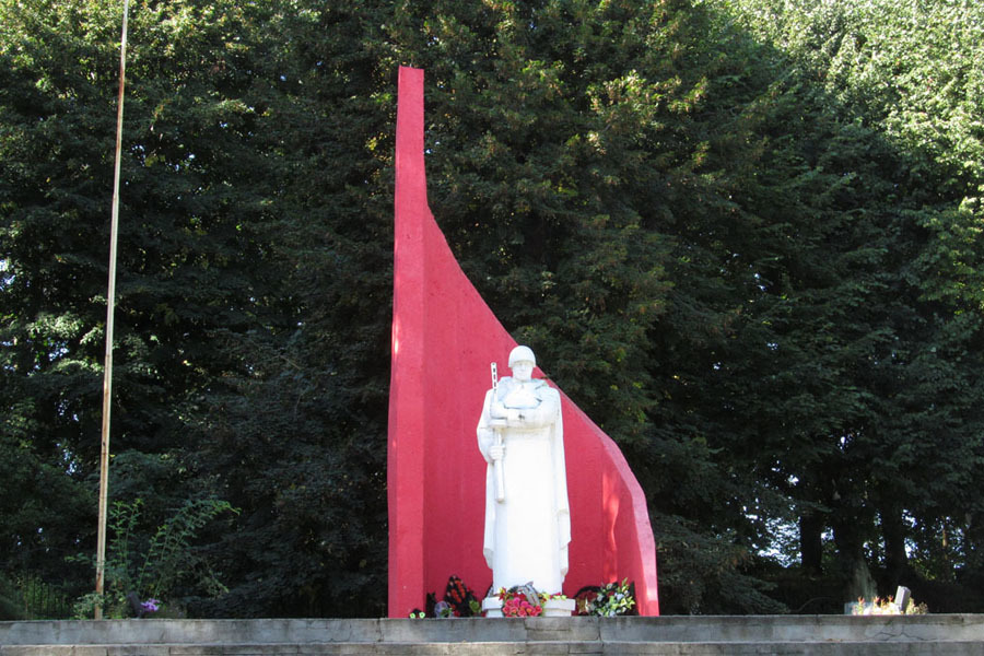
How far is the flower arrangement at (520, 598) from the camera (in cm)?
861.7
